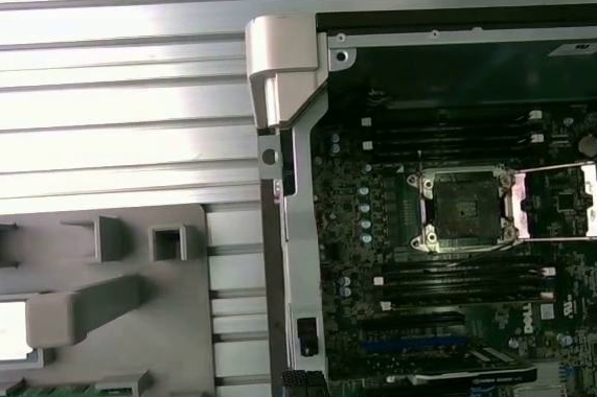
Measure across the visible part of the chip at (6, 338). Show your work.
Actual size ≈ 5.0 cm
Edge pixels: (5, 302), (8, 360)
Size in pixels = sqrt((8 - 5)^2 + (360 - 302)^2) = 58 px
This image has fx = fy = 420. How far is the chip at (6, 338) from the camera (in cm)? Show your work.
Depth = focal length * actual size / size in pixels = 420 * 5.0 / 58 = 36.2 cm
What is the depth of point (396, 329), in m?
0.36
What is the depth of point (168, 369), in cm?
37.1
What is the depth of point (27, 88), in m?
0.38
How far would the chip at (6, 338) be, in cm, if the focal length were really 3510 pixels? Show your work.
Depth = focal length * actual size / size in pixels = 3510 * 5.0 / 58 = 302.6 cm
